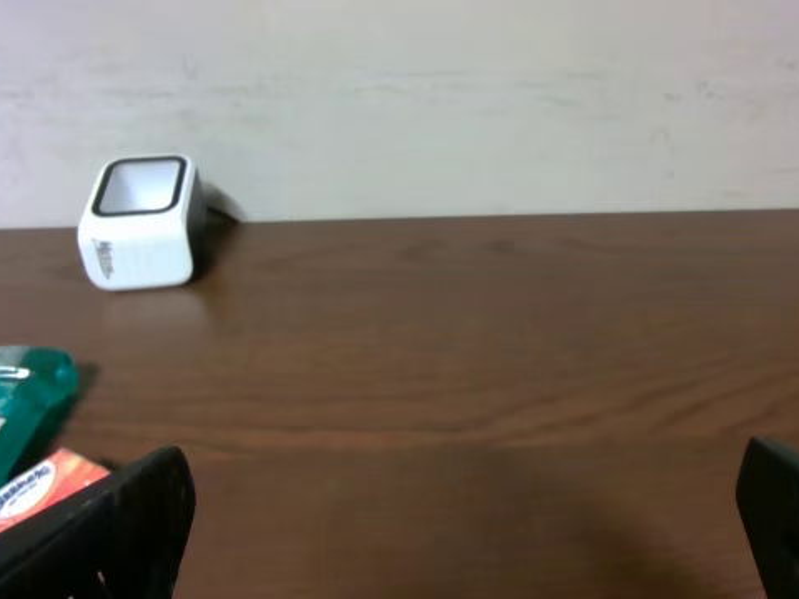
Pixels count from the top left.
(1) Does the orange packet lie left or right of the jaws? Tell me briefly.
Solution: From what I can see, left.
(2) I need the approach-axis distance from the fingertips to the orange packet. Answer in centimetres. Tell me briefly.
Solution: Roughly 13.1cm.
